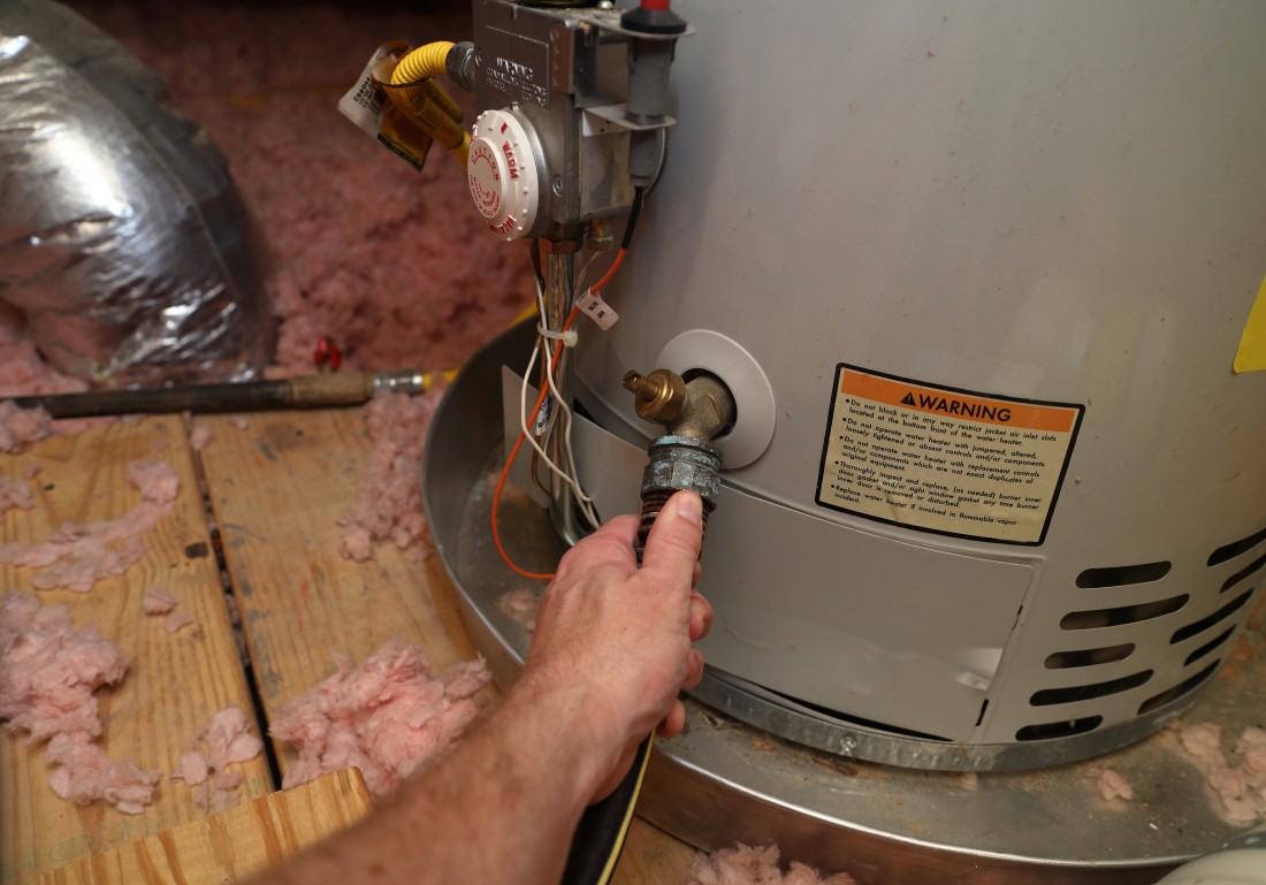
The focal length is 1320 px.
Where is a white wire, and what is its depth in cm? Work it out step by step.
Location: (562, 417)
Edges: (536, 282), (593, 526)
Apparent span = √((593 − 536)² + (526 − 282)²) = 251 px
Physical span ≈ 13.5 cm
Depth = focal length × physical span ÷ apparent span = 1320 × 13.5 ÷ 251 = 71.0 cm
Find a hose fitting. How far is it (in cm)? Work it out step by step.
Location: (680, 440)
Edges: (640, 558), (685, 381)
Apparent span = √((685 − 640)² + (558 − 381)²) = 183 px
Physical span ≈ 8.5 cm
Depth = focal length × physical span ÷ apparent span = 1320 × 8.5 ÷ 183 = 61.3 cm
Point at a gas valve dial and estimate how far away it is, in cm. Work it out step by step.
Location: (504, 174)
Edges: (495, 111), (513, 238)
Apparent span = √((513 − 495)² + (238 − 111)²) = 128 px
Physical span ≈ 5.7 cm
Depth = focal length × physical span ÷ apparent span = 1320 × 5.7 ÷ 128 = 58.8 cm
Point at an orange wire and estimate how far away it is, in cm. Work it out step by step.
Location: (523, 435)
Edges: (503, 559), (622, 249)
Apparent span = √((622 − 503)² + (559 − 249)²) = 332 px
Physical span ≈ 17.5 cm
Depth = focal length × physical span ÷ apparent span = 1320 × 17.5 ÷ 332 = 69.6 cm
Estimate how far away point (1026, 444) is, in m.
0.58
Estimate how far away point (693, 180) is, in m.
0.60
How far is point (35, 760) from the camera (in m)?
0.71
